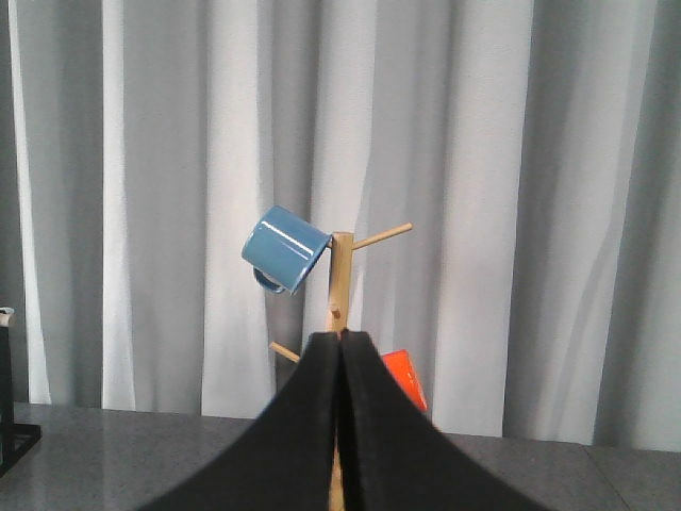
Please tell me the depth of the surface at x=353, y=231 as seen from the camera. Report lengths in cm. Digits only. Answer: 66.6
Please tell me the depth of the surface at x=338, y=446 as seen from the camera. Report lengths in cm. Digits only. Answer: 10.0
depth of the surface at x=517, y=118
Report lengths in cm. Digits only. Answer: 62.0
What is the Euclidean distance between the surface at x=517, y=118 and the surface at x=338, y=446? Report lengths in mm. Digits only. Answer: 591
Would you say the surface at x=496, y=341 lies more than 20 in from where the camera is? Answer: Yes
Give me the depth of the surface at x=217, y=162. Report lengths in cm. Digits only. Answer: 66.4
